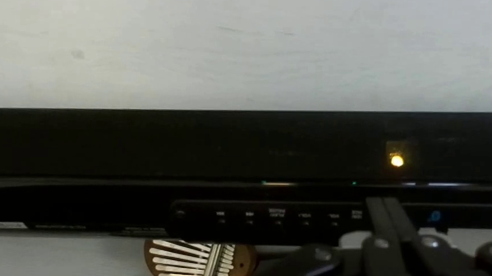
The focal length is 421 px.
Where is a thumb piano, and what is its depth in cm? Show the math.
Location: (199, 265)
Endpoints: (146, 264), (251, 270)
Size in pixels = √((251 - 146)² + (270 - 264)²) = 105 px
Real size ≈ 6.6 cm
Distance = focal length · real size / size in pixels = 421 · 6.6 / 105 = 26.5 cm
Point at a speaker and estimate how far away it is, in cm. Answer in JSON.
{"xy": [282, 145], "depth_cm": 20.8}
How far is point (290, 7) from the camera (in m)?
0.258
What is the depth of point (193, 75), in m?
0.269
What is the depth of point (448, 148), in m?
0.204
